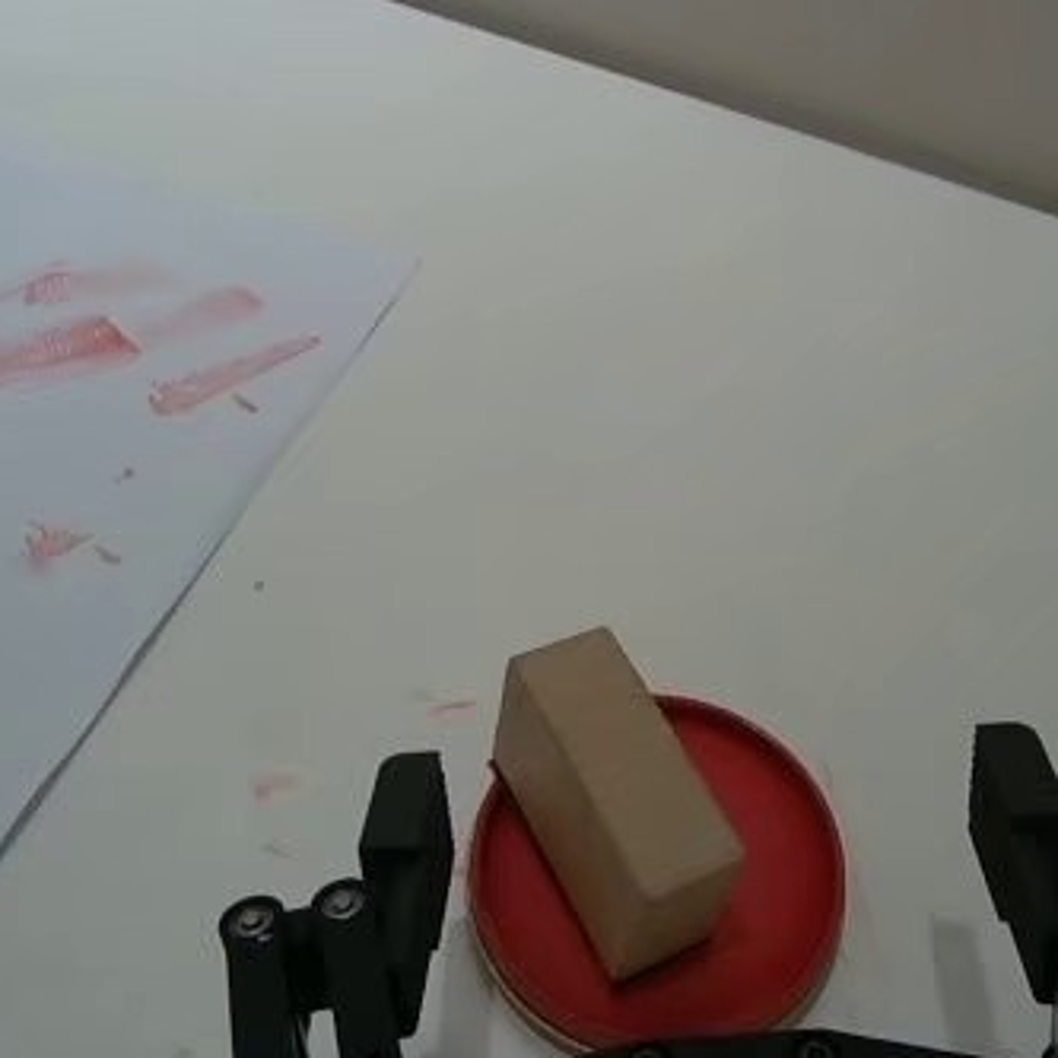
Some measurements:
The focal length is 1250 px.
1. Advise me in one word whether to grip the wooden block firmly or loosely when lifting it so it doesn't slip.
Firmly
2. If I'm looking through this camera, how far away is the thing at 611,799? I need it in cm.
19.6 centimeters
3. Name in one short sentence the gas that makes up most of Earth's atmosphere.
Nitrogen makes up most of Earth's atmosphere.
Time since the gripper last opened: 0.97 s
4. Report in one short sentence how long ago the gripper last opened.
The gripper last opened 0.97 s ago.
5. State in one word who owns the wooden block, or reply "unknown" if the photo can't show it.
Unknown
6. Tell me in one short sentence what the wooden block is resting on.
The wooden block is resting on a round red dish.
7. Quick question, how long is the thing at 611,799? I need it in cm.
5.5 centimeters
